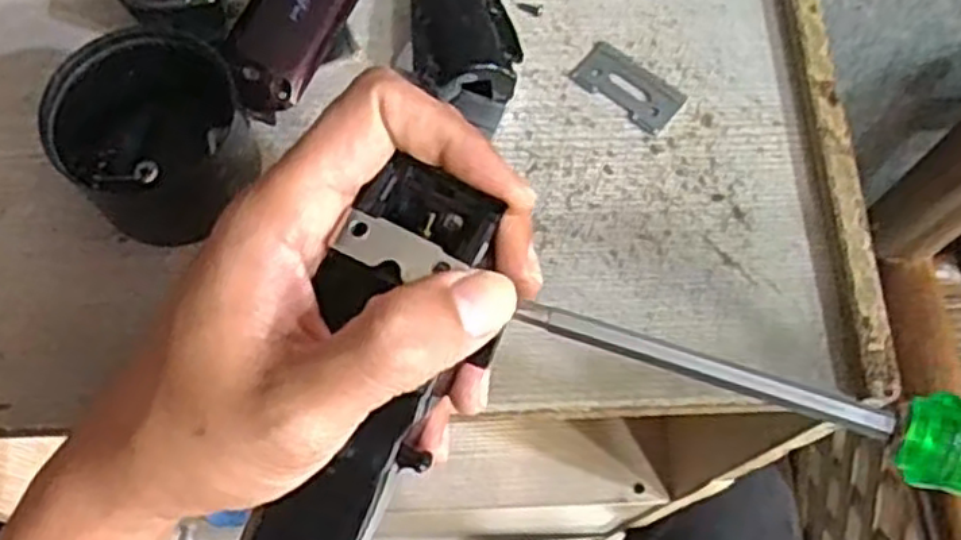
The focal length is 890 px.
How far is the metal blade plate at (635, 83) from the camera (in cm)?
33.9
